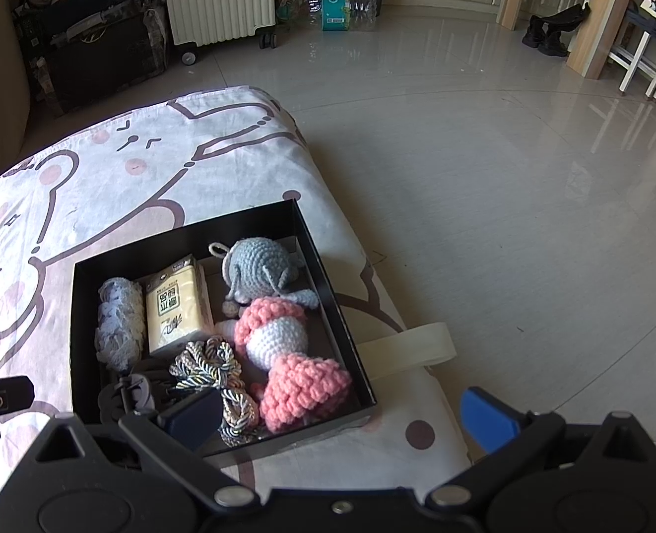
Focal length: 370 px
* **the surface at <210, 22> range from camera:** 97.0 centimetres.
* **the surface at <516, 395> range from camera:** 40.6 centimetres.
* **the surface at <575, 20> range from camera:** 98.4 centimetres.
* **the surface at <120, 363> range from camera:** 23.6 centimetres.
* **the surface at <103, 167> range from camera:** 43.6 centimetres.
